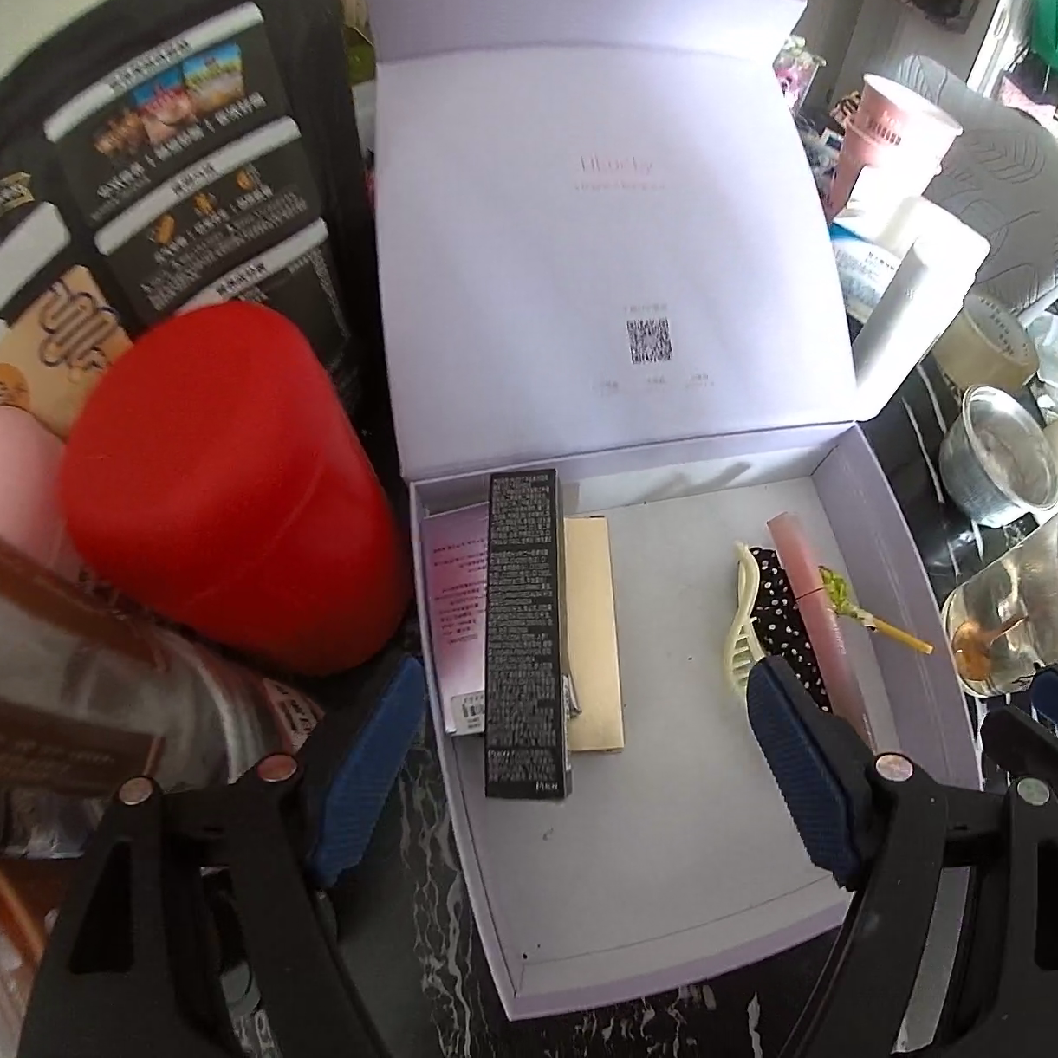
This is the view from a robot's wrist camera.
- Suppose someone pokes the pink tube so it slides left in the picture; does it go toward the centre or away from the centre of the frame?
(a) toward the centre (b) away from the centre
- a
- To slide the pink tube away from the centre of the photo, which side of it should I push, right or left?
(a) right (b) left
- b
